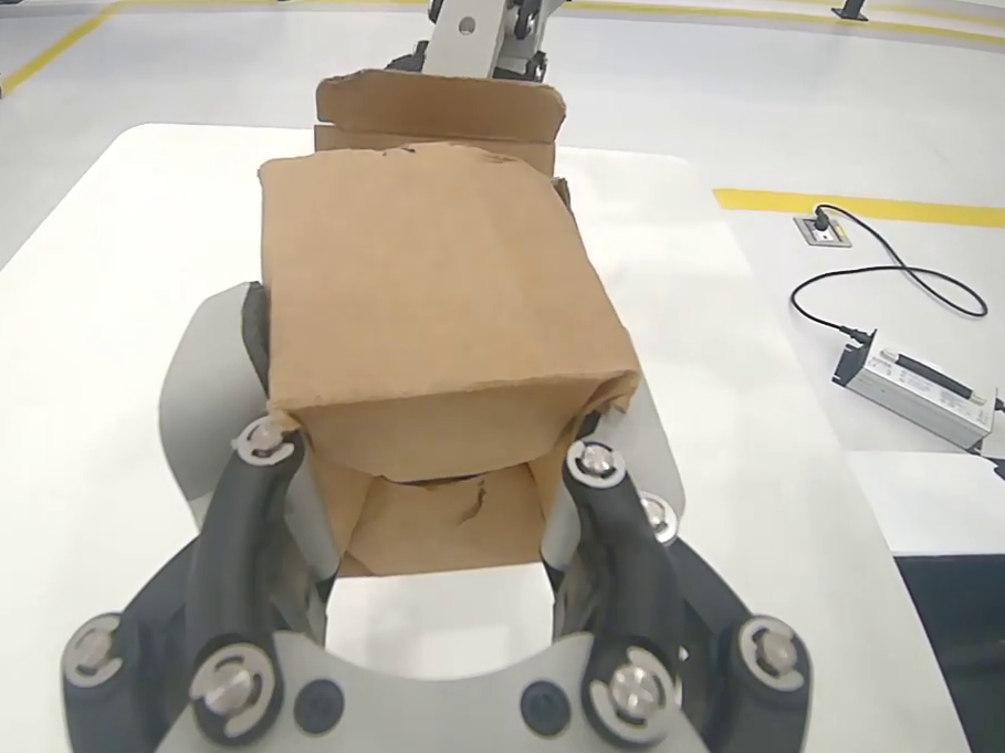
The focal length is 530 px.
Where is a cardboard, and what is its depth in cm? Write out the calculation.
Location: (449, 335)
Endpoints: (271, 366), (627, 336)
Span in pixels = sqrt((627 - 271)^2 + (366 - 336)^2) = 357 px
True span ≈ 6.7 cm
Distance = focal length * true span / span in pixels = 530 * 6.7 / 357 = 9.9 cm
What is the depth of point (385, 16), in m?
2.49
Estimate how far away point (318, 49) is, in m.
2.23
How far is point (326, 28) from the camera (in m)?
2.40
